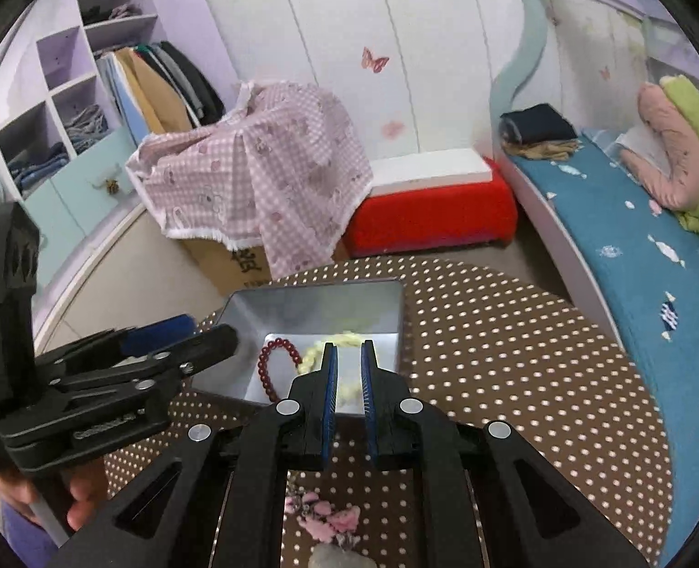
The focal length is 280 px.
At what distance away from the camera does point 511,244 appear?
3.958 feet

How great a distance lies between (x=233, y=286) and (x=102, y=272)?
1.686 ft

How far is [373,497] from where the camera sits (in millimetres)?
147

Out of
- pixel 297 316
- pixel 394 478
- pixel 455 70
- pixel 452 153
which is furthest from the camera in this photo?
pixel 452 153

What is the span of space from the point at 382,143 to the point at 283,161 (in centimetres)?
73.8

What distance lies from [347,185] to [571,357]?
1.014m

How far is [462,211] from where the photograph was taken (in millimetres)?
1080

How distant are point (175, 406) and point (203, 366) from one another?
0.188 meters

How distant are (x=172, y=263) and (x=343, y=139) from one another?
80.3 centimetres

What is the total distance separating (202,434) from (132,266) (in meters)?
0.873

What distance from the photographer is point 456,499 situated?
1.68 inches

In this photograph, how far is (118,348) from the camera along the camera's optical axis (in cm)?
13.1

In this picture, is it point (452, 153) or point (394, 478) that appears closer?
point (394, 478)

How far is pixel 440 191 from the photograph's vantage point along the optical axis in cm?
104.5

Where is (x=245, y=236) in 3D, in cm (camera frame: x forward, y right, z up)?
(71.8, -27.8, 12.9)

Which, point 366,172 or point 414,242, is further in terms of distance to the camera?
point 414,242

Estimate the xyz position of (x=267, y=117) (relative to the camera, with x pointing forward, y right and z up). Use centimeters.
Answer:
(65.8, -22.4, 45.9)

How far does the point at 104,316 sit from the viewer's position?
0.559 meters

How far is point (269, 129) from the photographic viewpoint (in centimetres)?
65.1

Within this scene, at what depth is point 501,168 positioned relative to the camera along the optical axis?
44.57 inches

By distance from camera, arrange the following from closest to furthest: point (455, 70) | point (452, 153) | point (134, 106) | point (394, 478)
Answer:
point (394, 478) → point (134, 106) → point (455, 70) → point (452, 153)

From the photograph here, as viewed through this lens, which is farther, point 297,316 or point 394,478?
point 297,316

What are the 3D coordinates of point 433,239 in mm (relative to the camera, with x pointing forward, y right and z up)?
(1194, 368, 195)
